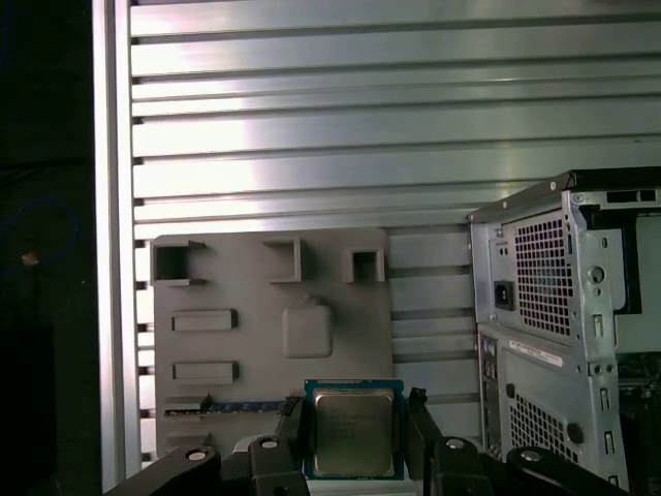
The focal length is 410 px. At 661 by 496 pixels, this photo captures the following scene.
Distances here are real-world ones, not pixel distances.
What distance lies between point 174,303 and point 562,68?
0.435m

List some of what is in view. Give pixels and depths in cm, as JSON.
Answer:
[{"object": "grey moulded plastic tray", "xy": [238, 295], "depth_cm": 37.9}, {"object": "small silvery square cpu", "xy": [353, 431], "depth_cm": 15.0}]

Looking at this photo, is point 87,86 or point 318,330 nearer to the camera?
point 318,330

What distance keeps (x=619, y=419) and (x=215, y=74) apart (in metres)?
0.416

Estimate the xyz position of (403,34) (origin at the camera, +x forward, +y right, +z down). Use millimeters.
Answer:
(397, 73, -214)

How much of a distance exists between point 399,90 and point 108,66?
28.5 cm

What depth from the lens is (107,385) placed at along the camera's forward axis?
0.383m

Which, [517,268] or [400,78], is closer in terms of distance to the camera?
[517,268]

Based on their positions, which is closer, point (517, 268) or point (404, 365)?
point (517, 268)

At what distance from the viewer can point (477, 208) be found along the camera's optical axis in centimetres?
38.9

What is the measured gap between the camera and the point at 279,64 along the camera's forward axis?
39.7 centimetres

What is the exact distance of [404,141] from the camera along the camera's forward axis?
393mm

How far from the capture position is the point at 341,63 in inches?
15.61

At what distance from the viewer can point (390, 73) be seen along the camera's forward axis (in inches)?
15.59

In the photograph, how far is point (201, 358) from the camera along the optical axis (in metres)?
0.376

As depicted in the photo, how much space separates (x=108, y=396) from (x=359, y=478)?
1.064 ft

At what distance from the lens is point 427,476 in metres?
0.115

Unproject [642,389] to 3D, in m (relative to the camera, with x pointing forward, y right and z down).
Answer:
(0.362, 0.281, 0.121)
